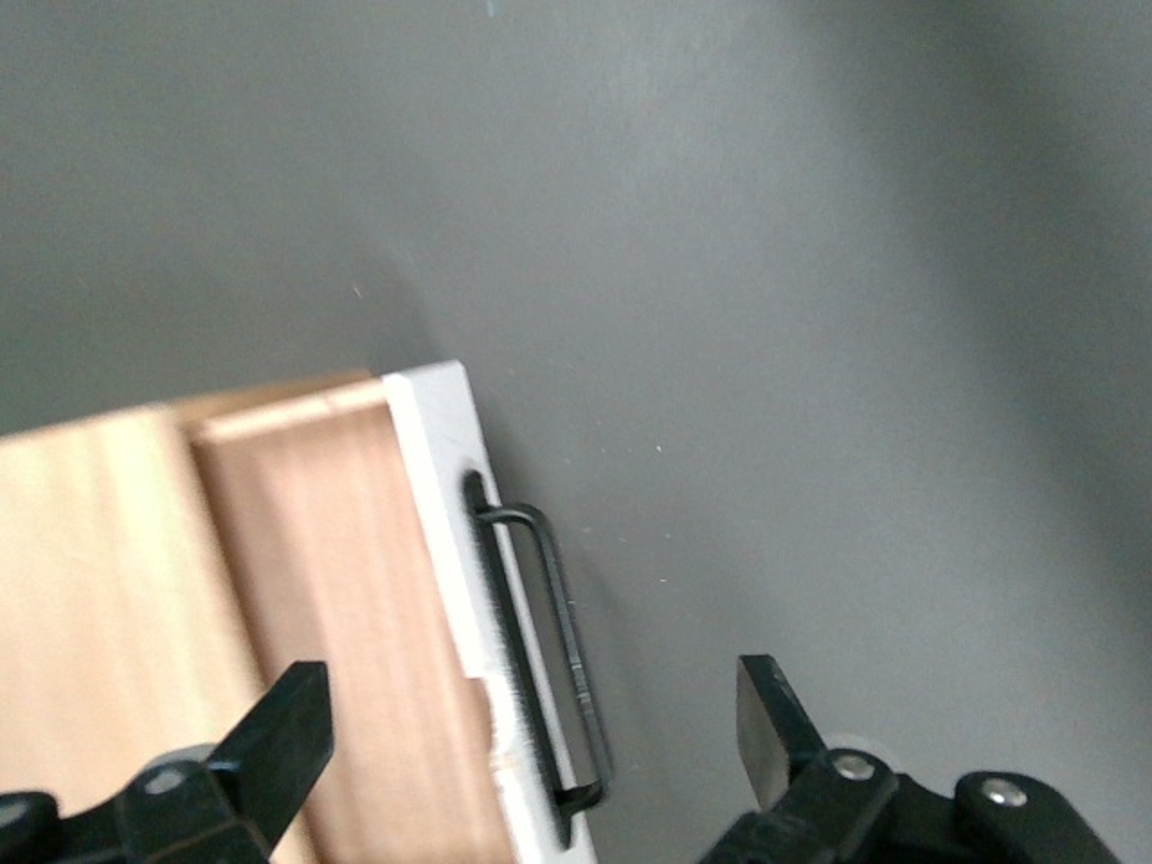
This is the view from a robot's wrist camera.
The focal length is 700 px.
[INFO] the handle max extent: 6 inches.
